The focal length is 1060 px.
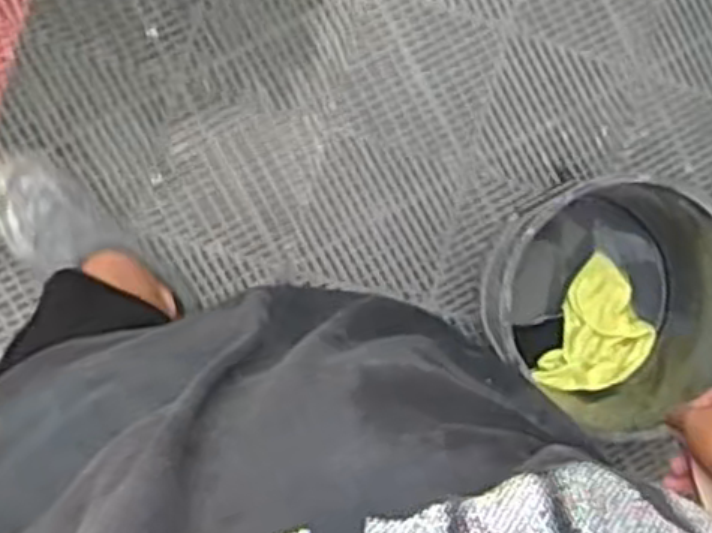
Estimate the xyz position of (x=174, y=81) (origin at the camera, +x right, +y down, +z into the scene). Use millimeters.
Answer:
(-234, -242, 1430)

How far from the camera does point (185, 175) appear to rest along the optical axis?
4.699ft

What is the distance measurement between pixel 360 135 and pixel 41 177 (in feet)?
1.333

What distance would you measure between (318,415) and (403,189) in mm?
1050

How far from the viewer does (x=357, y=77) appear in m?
1.448

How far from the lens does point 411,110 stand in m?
1.451

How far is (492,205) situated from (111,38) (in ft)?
1.782

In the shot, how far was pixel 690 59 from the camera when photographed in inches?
58.16

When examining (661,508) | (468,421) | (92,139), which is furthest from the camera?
(92,139)

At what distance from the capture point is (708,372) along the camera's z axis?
127.2 centimetres

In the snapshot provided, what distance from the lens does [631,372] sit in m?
1.414

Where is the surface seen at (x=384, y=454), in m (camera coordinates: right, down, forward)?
(0.011, 0.069, 0.387)

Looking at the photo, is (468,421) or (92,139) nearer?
(468,421)

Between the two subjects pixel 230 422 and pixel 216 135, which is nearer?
pixel 230 422

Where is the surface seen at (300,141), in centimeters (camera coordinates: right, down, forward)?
(-7.3, -16.8, 144.7)

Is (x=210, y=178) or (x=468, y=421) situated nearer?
(x=468, y=421)

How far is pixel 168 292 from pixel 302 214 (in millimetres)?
206

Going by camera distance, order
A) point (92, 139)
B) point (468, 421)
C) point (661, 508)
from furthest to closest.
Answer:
point (92, 139)
point (468, 421)
point (661, 508)

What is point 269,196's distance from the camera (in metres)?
1.446

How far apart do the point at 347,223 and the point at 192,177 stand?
211 millimetres

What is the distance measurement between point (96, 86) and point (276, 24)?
0.800 feet

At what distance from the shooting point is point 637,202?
1.423m

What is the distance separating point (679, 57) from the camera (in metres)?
1.475
